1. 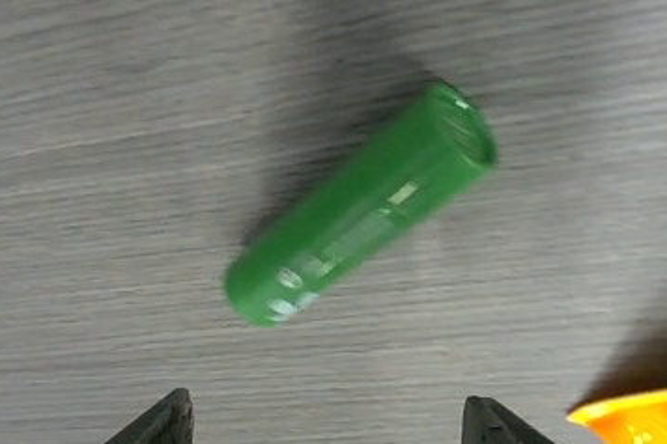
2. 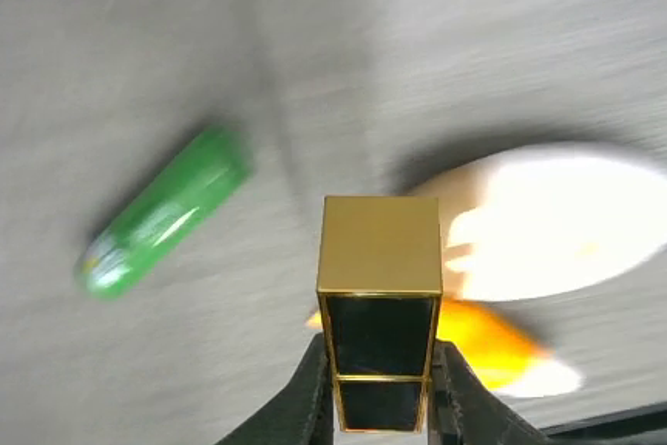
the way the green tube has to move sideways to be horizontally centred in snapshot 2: right.
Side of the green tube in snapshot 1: right.
